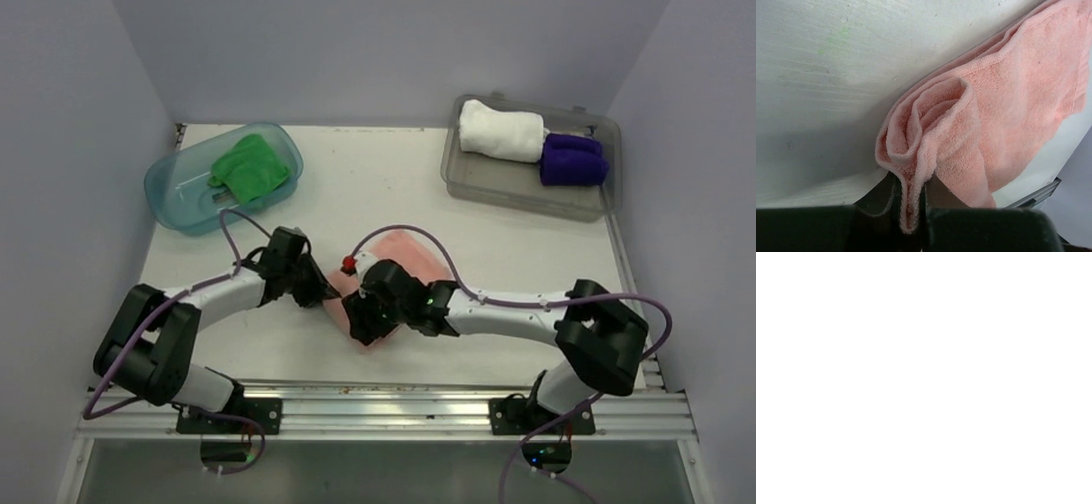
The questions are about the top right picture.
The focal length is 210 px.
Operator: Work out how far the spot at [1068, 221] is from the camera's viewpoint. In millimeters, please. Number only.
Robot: 32
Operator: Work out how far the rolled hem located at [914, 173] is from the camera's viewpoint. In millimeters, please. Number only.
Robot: 105
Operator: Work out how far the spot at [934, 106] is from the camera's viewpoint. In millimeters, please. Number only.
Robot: 127
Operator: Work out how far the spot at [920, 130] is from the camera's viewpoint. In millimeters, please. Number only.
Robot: 115
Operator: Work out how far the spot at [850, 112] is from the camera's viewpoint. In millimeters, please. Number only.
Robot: 117
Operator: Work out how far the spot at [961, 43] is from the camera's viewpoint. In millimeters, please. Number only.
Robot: 141
